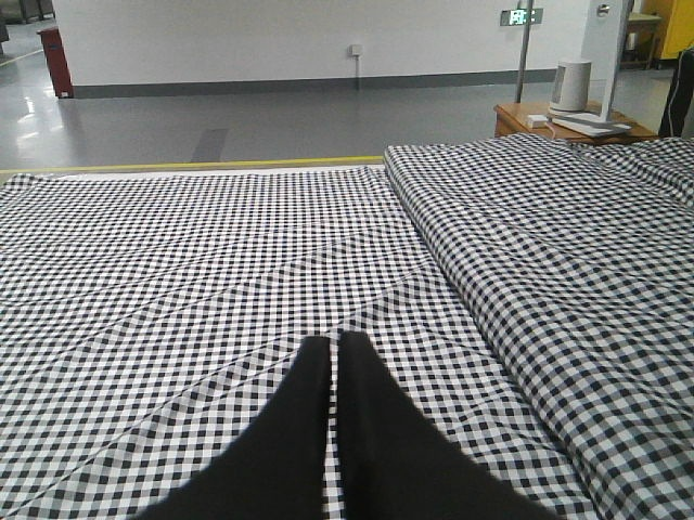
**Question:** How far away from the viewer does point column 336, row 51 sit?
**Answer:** about 473.8 centimeters

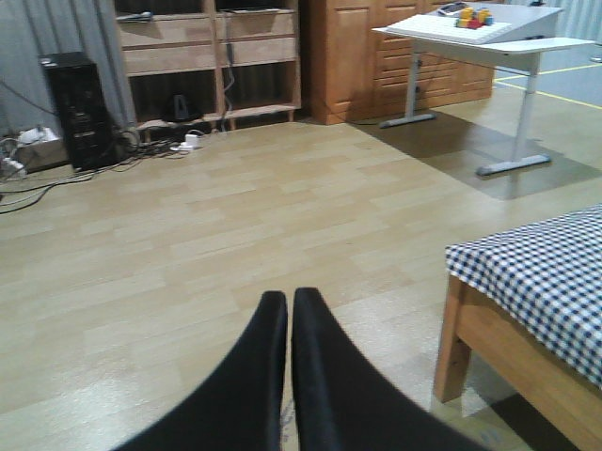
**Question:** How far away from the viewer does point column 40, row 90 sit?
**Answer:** about 306.2 centimeters

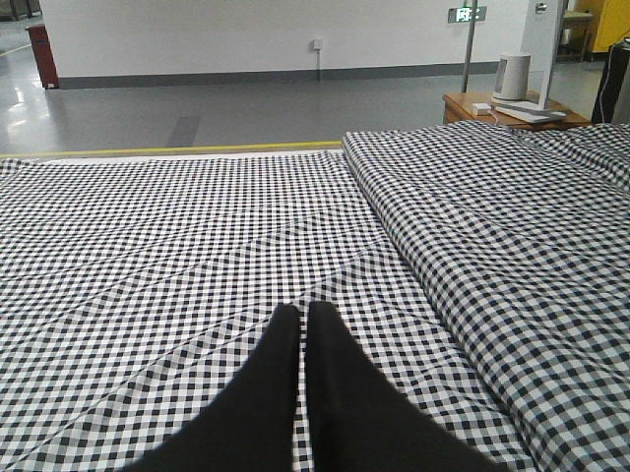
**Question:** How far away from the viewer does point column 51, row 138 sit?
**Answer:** about 349.0 centimeters

